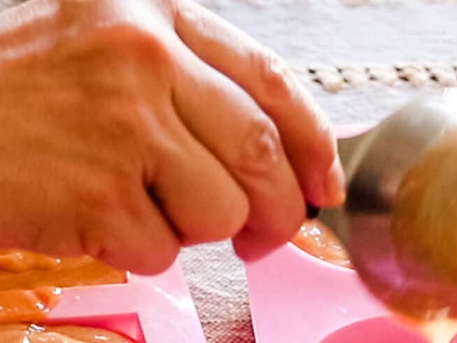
[INFO] camera-to-stainless steel scoop distance: 39 cm
